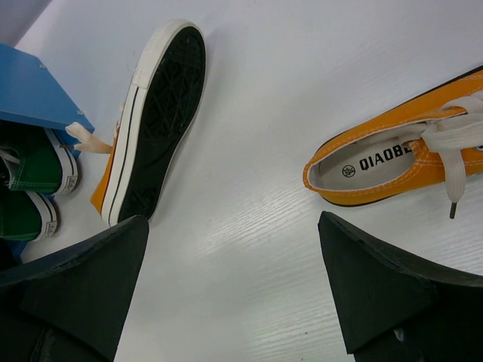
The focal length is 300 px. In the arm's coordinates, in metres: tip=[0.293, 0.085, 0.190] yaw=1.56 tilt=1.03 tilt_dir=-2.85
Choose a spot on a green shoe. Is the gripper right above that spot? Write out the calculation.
Green shoe: pixel (41, 167)
Spot straight below the gripper: (313, 214)
Offset right in the image ≈ -0.340 m
Offset up in the image ≈ 0.063 m
Image right, in the arm's axes = (cos(yaw), sin(yaw)) = (cos(1.56), sin(1.56)) = (0.011, 1.000)
Image up, in the arm's axes = (-sin(yaw), cos(yaw)) = (-1.000, 0.011)
Move = offset right * image right + offset up * image up = -0.340 * (0.011, 1.000) + 0.063 * (-1.000, 0.011) = (-0.067, -0.339) m
Target = tip + move = (0.293, 0.085) + (-0.067, -0.339) = (0.226, -0.254) m
Length of the move = sqrt((-0.067)^2 + (-0.339)^2) = 0.346 m
Lined up (within 0.02 m)? 0.346 >= 0.02, so no
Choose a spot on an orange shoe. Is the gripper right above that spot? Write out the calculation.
Orange shoe: pixel (163, 99)
Spot straight below the gripper: (313, 214)
Offset right in the image ≈ -0.124 m
Offset up in the image ≈ 0.114 m
Image right, in the arm's axes = (cos(yaw), sin(yaw)) = (cos(1.56), sin(1.56)) = (0.011, 1.000)
Image up, in the arm's axes = (-sin(yaw), cos(yaw)) = (-1.000, 0.011)
Move = offset right * image right + offset up * image up = -0.124 * (0.011, 1.000) + 0.114 * (-1.000, 0.011) = (-0.115, -0.123) m
Target = tip + move = (0.293, 0.085) + (-0.115, -0.123) = (0.178, -0.038) m
Length of the move = sqrt((-0.115)^2 + (-0.123)^2) = 0.168 m
Lined up (within 0.02 m)? 0.168 >= 0.02, so no
